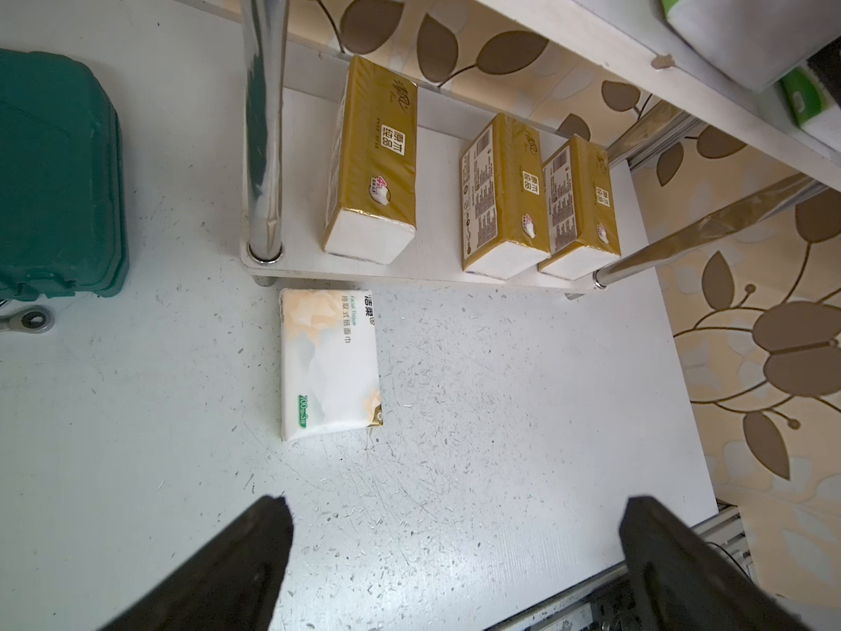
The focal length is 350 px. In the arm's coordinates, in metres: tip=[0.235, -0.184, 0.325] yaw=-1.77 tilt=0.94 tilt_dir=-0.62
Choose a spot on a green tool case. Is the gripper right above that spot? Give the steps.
Green tool case: pixel (40, 224)
Spot straight below the gripper: (301, 472)
Error right in the picture: about -0.213 m
Error up in the picture: about 0.166 m
Picture right, in the arm's axes = (cos(yaw), sin(yaw)) = (cos(-1.77), sin(-1.77)) = (-0.198, -0.980)
Picture up, in the arm's axes = (-sin(yaw), cos(yaw)) = (0.980, -0.198)
Move = error right * picture right + error up * picture up = -0.213 * (-0.198, -0.980) + 0.166 * (0.980, -0.198) = (0.205, 0.176) m
New position = tip + move = (0.235, -0.184) + (0.205, 0.176) = (0.440, -0.008) m
Distance to move = sqrt(0.205^2 + 0.176^2) = 0.270 m
Lined up (within 0.02 m)? 0.270 >= 0.02, so no
